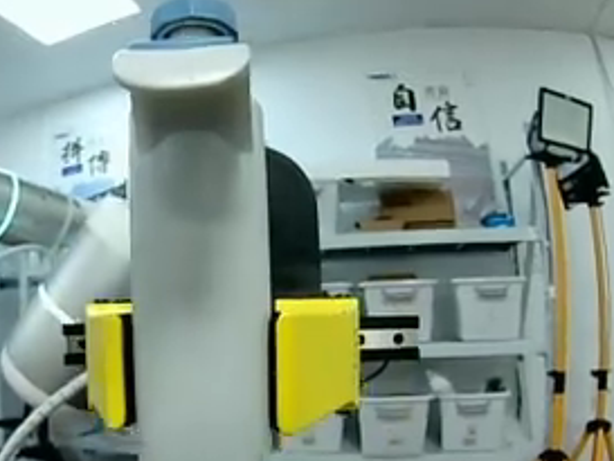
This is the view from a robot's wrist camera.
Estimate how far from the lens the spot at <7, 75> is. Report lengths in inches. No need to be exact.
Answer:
95 in
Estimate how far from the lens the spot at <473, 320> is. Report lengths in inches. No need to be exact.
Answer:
67 in
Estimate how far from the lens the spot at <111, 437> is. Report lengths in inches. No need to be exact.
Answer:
71 in
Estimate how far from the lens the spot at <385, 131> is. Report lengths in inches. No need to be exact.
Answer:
95 in
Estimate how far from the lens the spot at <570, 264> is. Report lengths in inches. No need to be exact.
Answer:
82 in
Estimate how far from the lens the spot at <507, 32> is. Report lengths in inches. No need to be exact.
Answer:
95 in
